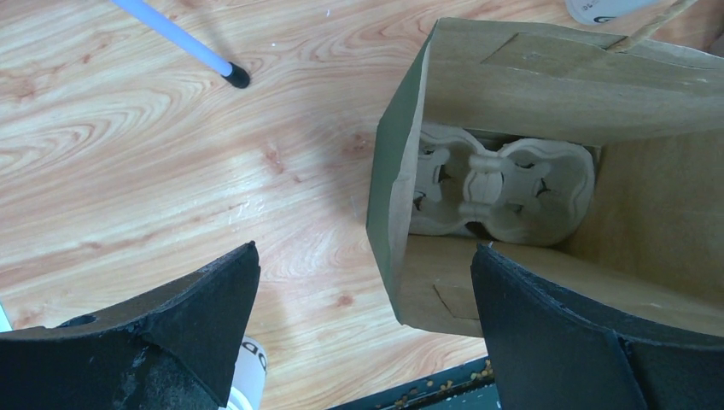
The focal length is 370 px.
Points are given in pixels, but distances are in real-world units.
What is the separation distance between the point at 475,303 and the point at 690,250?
0.573 ft

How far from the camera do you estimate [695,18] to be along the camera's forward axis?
15.65 inches

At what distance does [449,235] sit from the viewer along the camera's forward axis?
0.39 meters

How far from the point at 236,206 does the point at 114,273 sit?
0.493ft

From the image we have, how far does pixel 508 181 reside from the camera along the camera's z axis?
1.249ft

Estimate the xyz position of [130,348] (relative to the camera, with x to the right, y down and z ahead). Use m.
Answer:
(-0.044, 0.026, 0.067)

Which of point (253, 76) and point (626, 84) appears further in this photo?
point (253, 76)

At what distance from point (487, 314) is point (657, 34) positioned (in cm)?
44.4

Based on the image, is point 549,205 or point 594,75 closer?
point 594,75

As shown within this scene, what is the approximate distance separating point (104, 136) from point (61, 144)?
0.04 meters

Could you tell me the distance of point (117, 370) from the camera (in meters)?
0.06

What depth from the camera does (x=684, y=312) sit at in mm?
202

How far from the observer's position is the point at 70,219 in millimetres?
383

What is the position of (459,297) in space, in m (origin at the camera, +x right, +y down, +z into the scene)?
(0.044, 0.043, 0.179)

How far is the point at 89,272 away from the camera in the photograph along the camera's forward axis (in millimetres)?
389

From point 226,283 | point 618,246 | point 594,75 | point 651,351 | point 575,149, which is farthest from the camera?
point 575,149

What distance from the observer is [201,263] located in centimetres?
39.5
